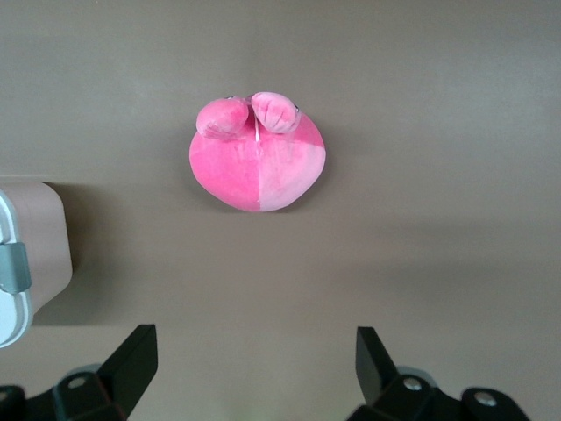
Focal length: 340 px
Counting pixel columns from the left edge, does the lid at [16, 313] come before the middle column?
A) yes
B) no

A) yes

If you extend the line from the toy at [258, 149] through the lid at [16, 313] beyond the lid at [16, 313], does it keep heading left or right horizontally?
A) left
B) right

A) left

